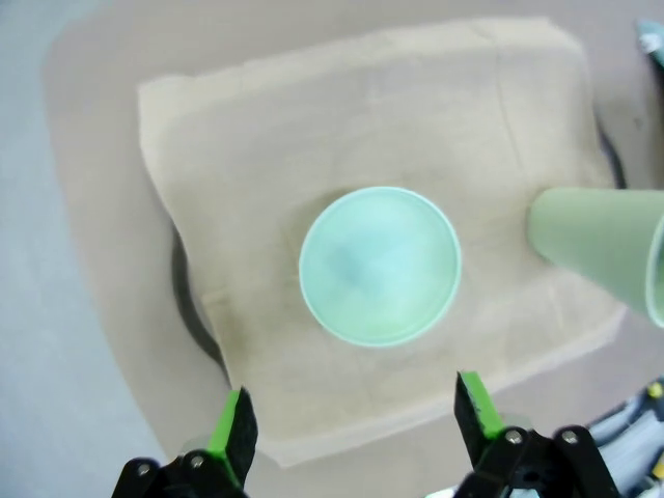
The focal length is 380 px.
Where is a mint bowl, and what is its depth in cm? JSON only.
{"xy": [381, 265], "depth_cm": 29.6}
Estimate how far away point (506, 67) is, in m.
0.28
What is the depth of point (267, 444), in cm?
33.8
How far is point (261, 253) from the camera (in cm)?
30.1
